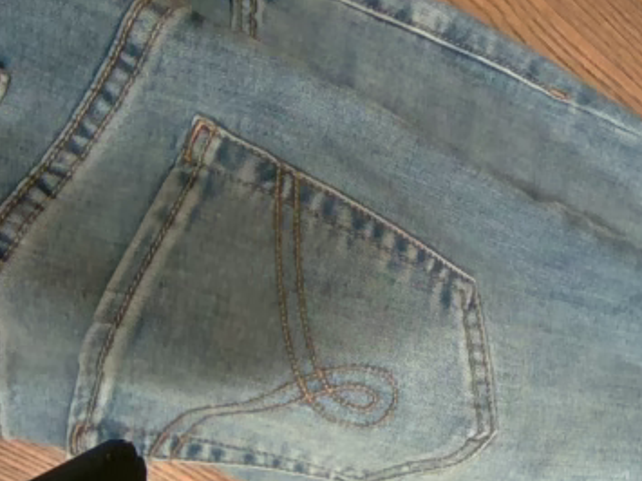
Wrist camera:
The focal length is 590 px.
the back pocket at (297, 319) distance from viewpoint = 27 cm
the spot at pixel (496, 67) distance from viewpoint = 26 cm
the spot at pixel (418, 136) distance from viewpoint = 26 cm
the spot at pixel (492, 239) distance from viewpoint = 27 cm
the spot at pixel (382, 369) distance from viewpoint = 27 cm
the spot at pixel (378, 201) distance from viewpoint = 27 cm
